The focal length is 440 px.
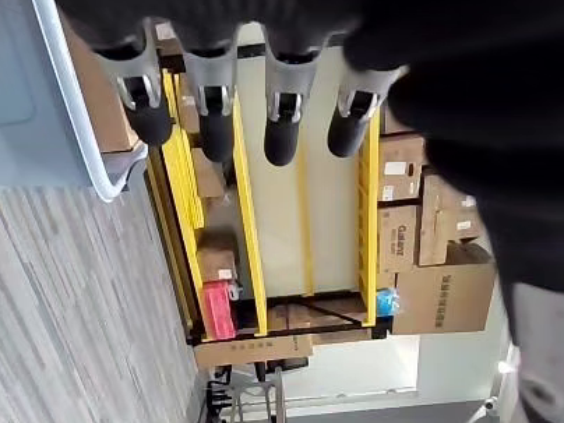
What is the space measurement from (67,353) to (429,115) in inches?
54.47

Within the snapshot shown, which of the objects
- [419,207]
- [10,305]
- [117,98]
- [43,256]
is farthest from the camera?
[419,207]

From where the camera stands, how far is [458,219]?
2.40 m

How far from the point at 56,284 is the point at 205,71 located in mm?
1254

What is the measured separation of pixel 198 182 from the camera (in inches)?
87.42

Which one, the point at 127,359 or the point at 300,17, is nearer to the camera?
the point at 300,17

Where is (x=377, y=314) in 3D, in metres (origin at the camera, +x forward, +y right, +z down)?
(2.635, 0.584, 0.635)

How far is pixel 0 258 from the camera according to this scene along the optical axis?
3.265ft

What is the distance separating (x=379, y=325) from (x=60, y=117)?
95.09 inches

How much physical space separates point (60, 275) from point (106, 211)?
443 millimetres

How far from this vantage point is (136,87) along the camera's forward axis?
0.471 ft

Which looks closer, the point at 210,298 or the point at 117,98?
the point at 117,98

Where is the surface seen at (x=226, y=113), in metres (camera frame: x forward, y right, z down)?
(0.210, -0.026, -0.045)

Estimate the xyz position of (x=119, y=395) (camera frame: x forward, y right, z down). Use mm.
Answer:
(1514, -613, 690)

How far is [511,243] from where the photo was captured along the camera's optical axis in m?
0.09

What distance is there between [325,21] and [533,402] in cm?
11.2

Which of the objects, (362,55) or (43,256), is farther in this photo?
(43,256)

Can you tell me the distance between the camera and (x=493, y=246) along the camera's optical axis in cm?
9.8

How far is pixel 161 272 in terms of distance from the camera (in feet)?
7.25

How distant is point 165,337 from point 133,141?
5.608ft

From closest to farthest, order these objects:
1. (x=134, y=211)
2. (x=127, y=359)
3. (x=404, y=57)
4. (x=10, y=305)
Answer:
1. (x=404, y=57)
2. (x=10, y=305)
3. (x=127, y=359)
4. (x=134, y=211)

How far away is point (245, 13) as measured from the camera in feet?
0.31

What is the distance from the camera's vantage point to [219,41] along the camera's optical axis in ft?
0.42
